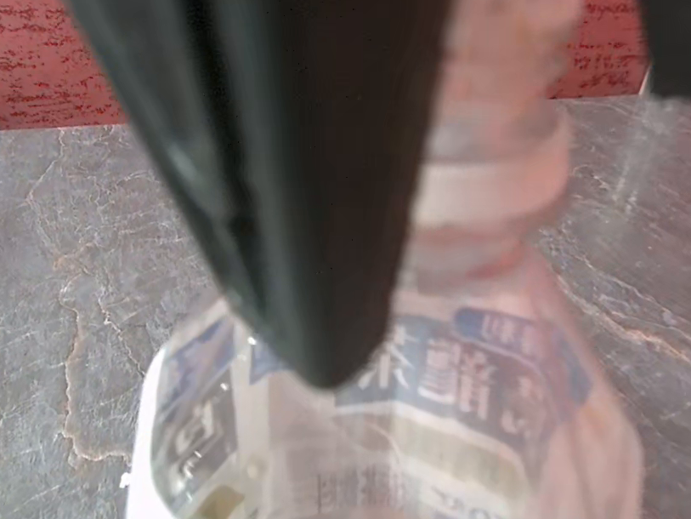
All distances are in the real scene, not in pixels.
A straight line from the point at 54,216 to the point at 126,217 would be 1.9 inches long.
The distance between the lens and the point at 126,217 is 15.5 inches.
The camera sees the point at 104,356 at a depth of 11.8 inches.
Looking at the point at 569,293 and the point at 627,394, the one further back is the point at 569,293.
